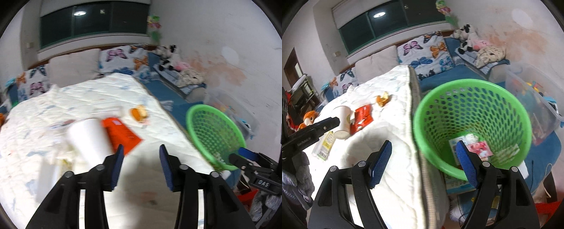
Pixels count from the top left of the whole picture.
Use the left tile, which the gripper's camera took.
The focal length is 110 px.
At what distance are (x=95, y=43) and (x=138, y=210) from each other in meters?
1.988

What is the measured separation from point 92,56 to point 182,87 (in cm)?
93.1

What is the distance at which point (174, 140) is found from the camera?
0.247 metres

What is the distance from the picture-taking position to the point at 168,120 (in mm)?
303

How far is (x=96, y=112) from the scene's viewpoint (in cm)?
30.4

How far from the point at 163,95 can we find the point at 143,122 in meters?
0.821

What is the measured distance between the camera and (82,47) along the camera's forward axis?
128.8 cm

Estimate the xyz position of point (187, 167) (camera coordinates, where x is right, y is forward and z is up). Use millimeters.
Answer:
(37, 74, -38)

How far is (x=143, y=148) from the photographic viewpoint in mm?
226

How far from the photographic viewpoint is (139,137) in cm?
24.1

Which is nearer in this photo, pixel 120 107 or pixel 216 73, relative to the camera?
pixel 120 107

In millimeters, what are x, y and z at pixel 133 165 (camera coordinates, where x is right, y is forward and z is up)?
(-14, 196, -88)

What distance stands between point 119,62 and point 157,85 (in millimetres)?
506

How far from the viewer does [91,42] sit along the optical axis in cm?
130.1

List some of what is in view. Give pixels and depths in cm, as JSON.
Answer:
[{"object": "red wrapper", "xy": [121, 134], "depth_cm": 23.2}, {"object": "orange peel", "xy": [138, 113], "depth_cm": 27.8}, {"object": "white quilt", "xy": [88, 98], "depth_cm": 35.7}, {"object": "white paper cup", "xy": [89, 139], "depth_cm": 15.9}]

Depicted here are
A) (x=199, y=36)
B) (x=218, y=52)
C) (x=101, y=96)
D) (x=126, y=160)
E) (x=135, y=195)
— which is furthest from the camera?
(x=199, y=36)

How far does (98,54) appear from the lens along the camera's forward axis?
2.906 feet

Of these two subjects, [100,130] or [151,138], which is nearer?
[100,130]
